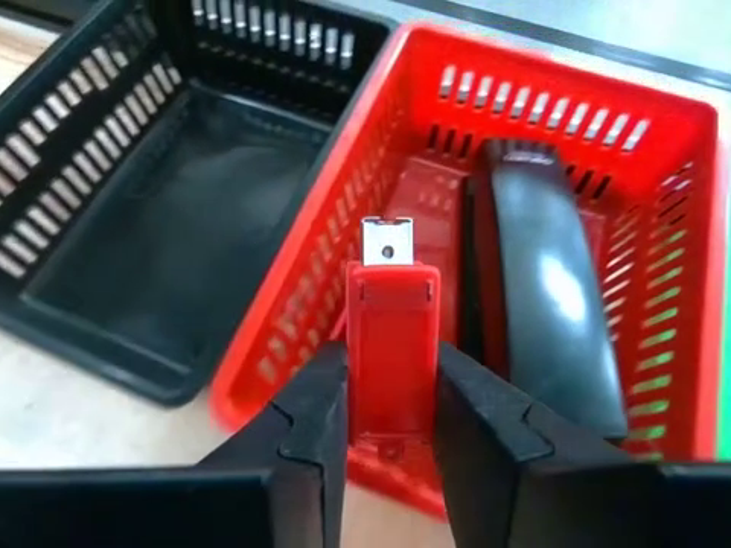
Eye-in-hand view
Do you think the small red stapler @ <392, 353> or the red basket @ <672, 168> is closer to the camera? the small red stapler
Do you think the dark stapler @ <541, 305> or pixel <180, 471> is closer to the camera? pixel <180, 471>
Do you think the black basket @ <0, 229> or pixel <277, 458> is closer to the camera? pixel <277, 458>
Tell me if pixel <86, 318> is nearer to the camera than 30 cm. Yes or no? yes
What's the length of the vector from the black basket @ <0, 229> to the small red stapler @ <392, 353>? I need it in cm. about 15.5 cm
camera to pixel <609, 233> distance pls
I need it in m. about 0.201 m
